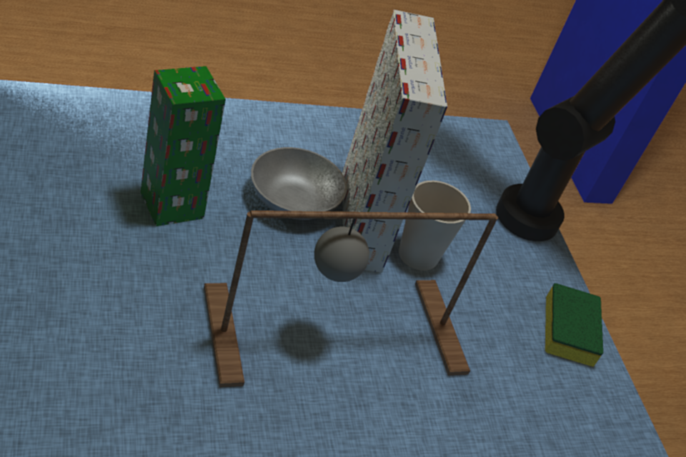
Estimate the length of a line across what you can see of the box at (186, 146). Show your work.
Physical size: about 10.0 cm
Edges: (145, 142), (216, 149)
Size in the image = sqrt((216 - 145)^2 + (149 - 142)^2) = 71 px
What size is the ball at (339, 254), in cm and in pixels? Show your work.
Physical size: about 6.5 cm
Edges: (314, 254), (369, 254)
Size in the image = 369 - 314 = 55 px
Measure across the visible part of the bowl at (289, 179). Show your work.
Physical size: about 14.0 cm
Edges: (251, 179), (344, 179)
Size in the image = 344 - 251 = 93 px
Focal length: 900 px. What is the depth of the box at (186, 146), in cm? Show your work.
Distance = focal length * physical size / size in the image = 900 * 10.0 / 71 = 126.8 cm
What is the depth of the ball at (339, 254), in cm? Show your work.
Distance = focal length * physical size / size in the image = 900 * 6.5 / 55 = 106.4 cm
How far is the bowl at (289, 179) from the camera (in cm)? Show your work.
Distance = focal length * physical size / size in the image = 900 * 14.0 / 93 = 135.5 cm
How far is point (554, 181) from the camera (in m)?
1.365
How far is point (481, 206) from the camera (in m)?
1.459
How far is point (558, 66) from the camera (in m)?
3.038
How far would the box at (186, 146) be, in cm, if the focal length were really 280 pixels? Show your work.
Distance = focal length * physical size / size in the image = 280 * 10.0 / 71 = 39.4 cm
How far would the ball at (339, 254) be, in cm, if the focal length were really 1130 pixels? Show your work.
Distance = focal length * physical size / size in the image = 1130 * 6.5 / 55 = 133.5 cm
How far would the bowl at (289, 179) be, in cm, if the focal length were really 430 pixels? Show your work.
Distance = focal length * physical size / size in the image = 430 * 14.0 / 93 = 64.7 cm
